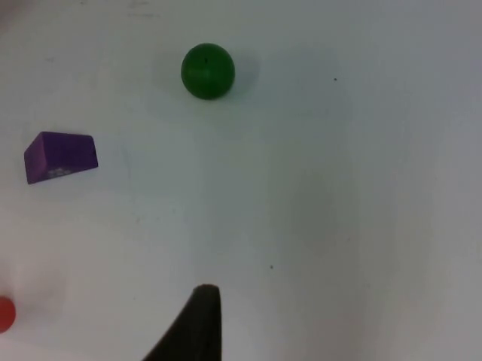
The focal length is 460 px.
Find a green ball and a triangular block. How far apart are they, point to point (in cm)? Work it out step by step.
Green ball: at (207, 71), depth ≈ 35.9 cm
Triangular block: at (61, 156), depth ≈ 36.1 cm
Difference across the image ≈ 13.2 cm
Depth difference = 36.1 - 35.9 = 0.2 cm
Total distance = √(difference across the image² + depth difference²) = √(13.2² + 0.2²) = 13.2 cm
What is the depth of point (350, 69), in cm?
39.3
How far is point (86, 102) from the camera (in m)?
0.397
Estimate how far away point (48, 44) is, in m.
0.413
